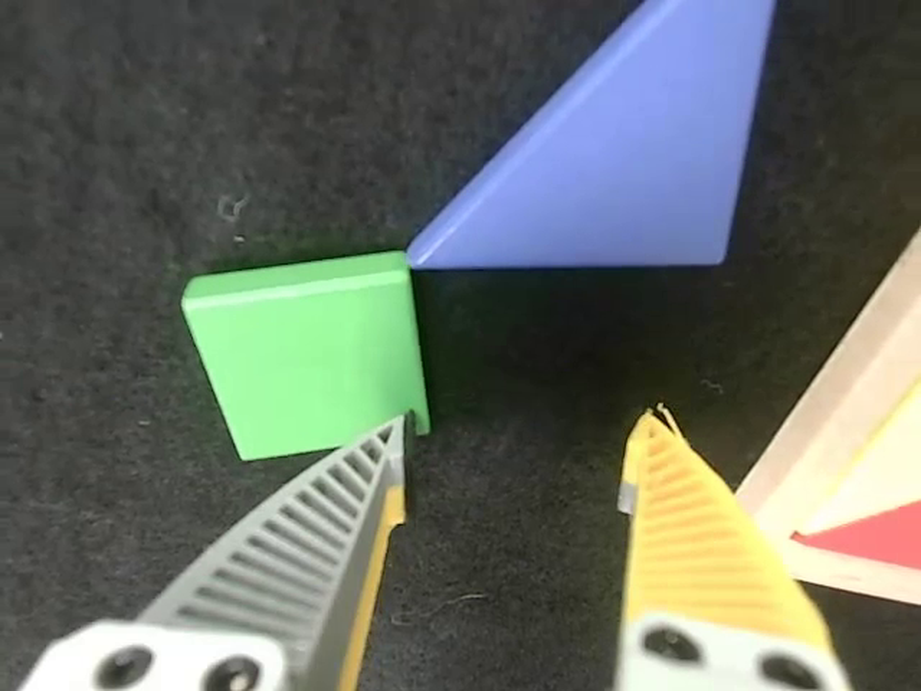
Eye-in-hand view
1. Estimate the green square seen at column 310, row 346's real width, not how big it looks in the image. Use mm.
36 millimetres.
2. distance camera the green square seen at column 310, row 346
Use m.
0.11 metres.
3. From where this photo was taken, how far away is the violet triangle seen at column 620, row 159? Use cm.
9 centimetres.
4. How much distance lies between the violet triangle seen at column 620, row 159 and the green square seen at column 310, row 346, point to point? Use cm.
6 centimetres.
